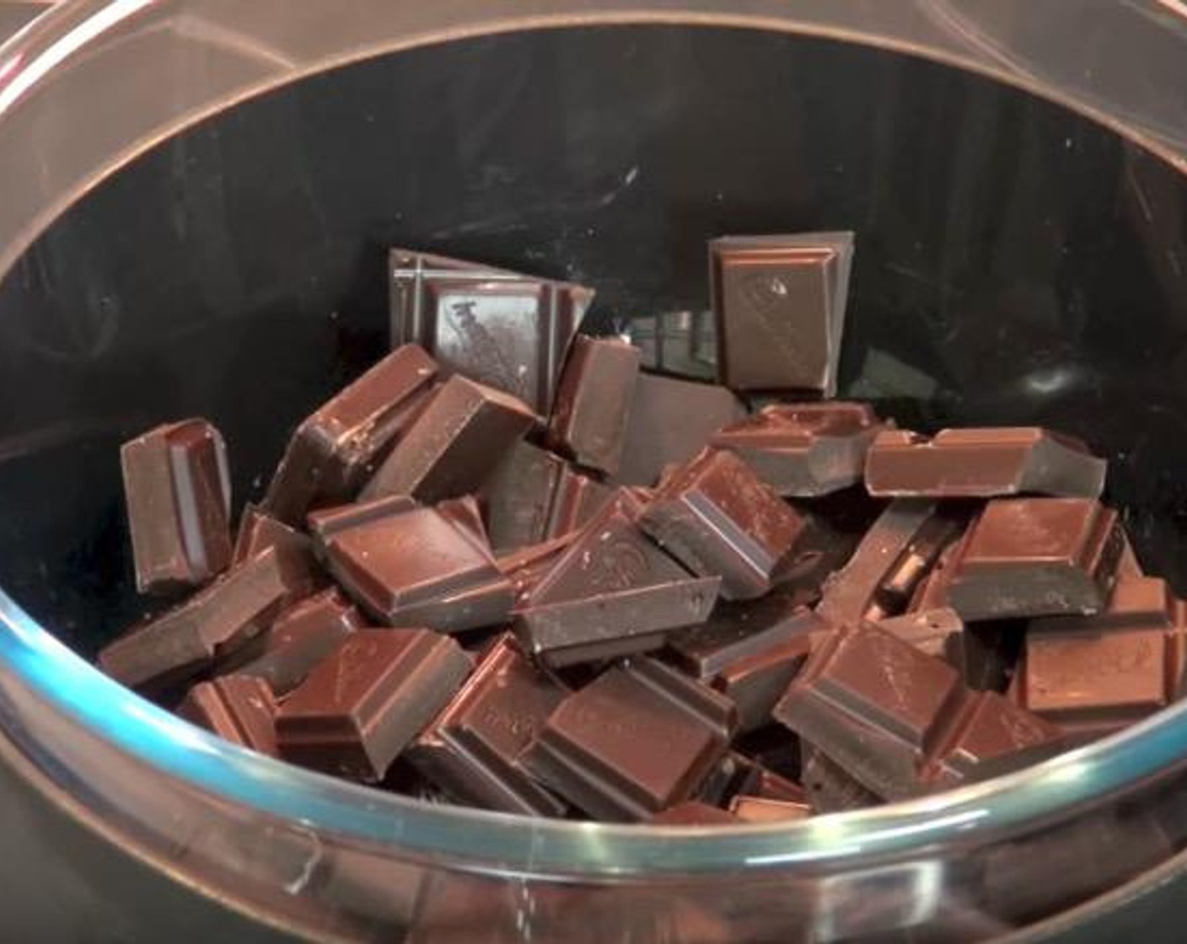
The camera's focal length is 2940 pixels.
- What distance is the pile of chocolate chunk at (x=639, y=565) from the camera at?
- 426 mm
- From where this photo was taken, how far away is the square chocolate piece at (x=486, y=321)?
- 475 mm
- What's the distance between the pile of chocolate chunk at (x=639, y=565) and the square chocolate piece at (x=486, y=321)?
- 66 mm
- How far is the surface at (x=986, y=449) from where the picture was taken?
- 444 mm
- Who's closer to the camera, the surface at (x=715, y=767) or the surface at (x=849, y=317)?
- The surface at (x=715, y=767)
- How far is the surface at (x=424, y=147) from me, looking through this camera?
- 478 mm
